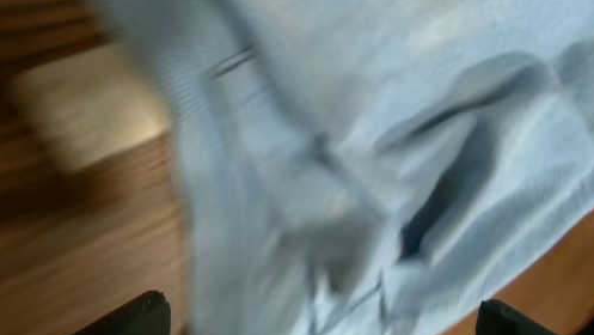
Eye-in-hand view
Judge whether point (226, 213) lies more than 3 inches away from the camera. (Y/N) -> Y
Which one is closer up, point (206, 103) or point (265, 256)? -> Point (206, 103)
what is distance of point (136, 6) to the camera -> 3.9 inches
